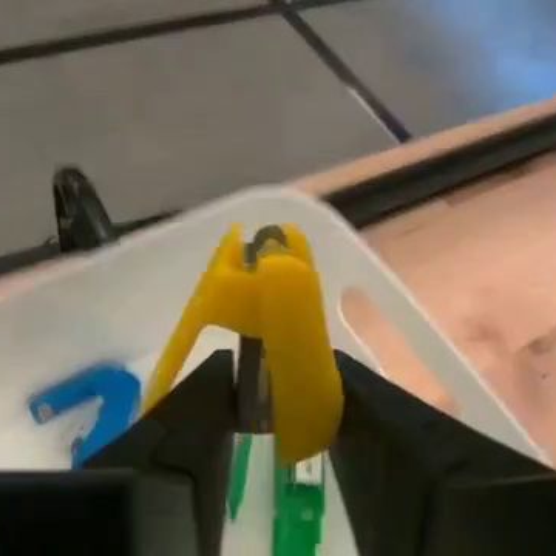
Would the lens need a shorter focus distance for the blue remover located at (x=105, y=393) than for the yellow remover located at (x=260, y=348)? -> no
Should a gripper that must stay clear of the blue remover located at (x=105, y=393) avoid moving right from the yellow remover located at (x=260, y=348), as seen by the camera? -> no
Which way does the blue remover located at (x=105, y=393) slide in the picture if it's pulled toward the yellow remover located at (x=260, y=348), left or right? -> right
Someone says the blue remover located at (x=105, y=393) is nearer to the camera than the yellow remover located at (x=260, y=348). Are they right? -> no
